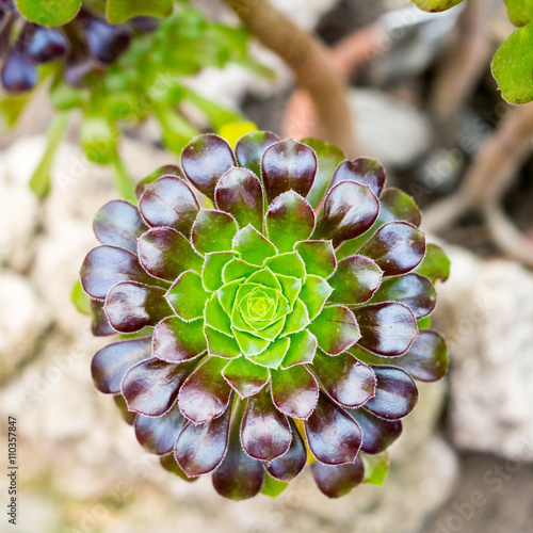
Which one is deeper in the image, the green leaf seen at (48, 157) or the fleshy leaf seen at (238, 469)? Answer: I'd go with the green leaf.
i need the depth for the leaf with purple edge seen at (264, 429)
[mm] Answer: That's 355 mm.
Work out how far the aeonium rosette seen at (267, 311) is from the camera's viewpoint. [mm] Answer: Roughly 354 mm.
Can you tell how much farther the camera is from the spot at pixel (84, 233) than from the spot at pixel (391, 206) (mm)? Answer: by 222 mm
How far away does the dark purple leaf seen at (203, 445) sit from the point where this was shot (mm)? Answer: 362 mm.
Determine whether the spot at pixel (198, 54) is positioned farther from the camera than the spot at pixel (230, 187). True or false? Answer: true
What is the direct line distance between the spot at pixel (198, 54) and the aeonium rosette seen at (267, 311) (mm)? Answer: The distance is about 236 mm.
